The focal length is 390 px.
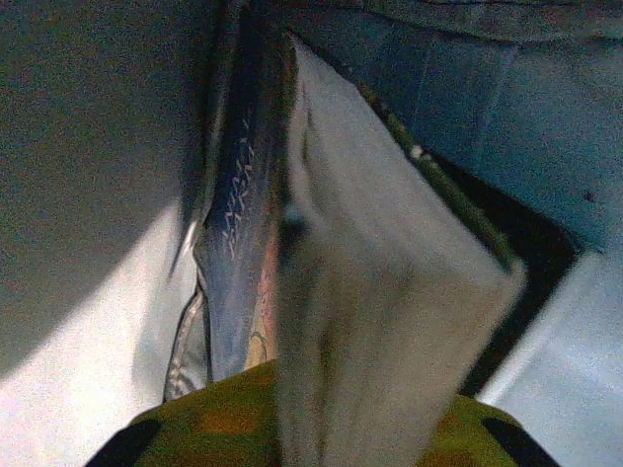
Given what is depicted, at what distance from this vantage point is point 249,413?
0.067 meters

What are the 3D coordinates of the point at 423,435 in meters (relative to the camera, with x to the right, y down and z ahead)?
(0.017, 0.032, 0.060)

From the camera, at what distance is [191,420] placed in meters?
0.065

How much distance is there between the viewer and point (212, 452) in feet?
0.191

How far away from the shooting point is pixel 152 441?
58 millimetres

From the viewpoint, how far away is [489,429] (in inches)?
2.33

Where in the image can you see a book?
[381, 291]

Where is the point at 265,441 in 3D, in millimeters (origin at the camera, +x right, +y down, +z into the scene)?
(-7, 32, 59)

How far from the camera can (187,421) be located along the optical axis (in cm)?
6.4

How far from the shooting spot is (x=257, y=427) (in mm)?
62

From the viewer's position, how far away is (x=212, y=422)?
0.065 meters
